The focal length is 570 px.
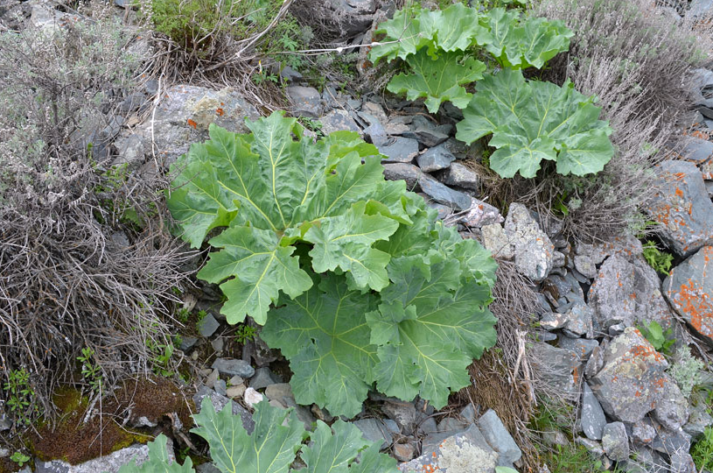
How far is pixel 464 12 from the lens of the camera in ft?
14.1

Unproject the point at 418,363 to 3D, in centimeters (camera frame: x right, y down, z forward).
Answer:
(32, 64, 295)

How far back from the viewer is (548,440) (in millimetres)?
3458

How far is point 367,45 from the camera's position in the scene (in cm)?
405

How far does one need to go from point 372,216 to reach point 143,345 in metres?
1.20

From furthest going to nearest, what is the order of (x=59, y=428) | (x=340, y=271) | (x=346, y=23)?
(x=346, y=23) → (x=340, y=271) → (x=59, y=428)

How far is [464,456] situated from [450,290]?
83cm

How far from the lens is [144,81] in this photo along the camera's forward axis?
3.56 m

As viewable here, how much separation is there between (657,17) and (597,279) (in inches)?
104

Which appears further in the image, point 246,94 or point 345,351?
point 246,94

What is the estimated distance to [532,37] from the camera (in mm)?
4392

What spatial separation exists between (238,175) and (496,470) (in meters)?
2.00

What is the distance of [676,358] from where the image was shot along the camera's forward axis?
163 inches

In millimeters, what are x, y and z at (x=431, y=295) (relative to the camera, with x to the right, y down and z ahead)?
(394, 308, 3030)

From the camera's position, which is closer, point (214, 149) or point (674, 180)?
point (214, 149)

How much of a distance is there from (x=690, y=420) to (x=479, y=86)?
2.74m

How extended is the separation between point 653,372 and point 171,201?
321cm

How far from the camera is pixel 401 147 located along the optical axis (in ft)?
13.3

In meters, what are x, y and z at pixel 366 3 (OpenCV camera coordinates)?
(0.08, -1.91, 4.65)

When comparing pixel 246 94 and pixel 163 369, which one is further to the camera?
pixel 246 94

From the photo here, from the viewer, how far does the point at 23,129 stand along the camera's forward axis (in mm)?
2559

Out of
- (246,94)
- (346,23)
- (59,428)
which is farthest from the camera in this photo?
(346,23)

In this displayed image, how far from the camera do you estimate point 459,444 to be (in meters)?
2.96
